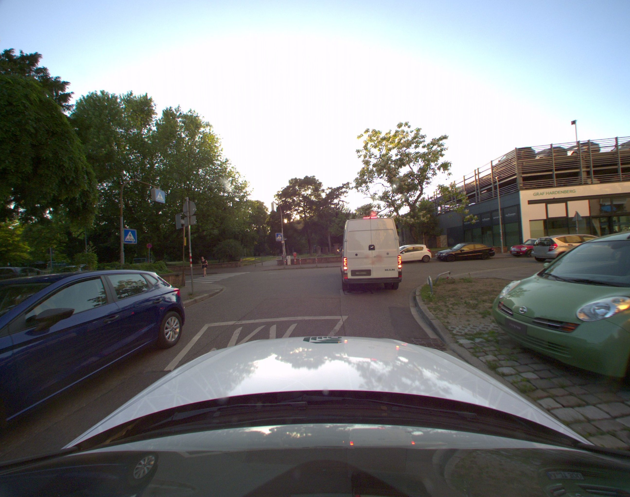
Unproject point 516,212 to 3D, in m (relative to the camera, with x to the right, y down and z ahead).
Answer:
(18.79, -3.25, 22.46)

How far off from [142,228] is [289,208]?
2100cm

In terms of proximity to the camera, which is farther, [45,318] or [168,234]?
[168,234]

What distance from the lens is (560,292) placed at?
2.89m

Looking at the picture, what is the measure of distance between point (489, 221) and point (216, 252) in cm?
3117

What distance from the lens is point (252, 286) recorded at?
11086 millimetres

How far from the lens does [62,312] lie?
2357mm

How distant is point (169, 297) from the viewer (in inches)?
166

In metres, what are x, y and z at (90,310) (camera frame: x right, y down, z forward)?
(-2.63, 0.71, 2.70)

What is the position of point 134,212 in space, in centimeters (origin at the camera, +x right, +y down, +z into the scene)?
(-2018, -376, 2576)

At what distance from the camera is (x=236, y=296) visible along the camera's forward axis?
8.85 metres

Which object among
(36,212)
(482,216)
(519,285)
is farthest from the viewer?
(482,216)

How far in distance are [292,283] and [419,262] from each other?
1308 centimetres

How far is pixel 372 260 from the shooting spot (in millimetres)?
7768

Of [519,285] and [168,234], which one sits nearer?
[519,285]

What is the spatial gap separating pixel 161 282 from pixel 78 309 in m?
1.81

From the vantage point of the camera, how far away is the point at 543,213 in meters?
21.6

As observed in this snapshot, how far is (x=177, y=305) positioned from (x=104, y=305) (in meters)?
1.41

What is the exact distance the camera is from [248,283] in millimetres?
12720

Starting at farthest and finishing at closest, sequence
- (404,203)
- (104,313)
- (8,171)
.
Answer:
(404,203) → (8,171) → (104,313)

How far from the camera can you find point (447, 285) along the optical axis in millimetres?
8160

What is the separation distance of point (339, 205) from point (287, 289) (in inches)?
2224

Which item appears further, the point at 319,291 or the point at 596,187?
the point at 596,187
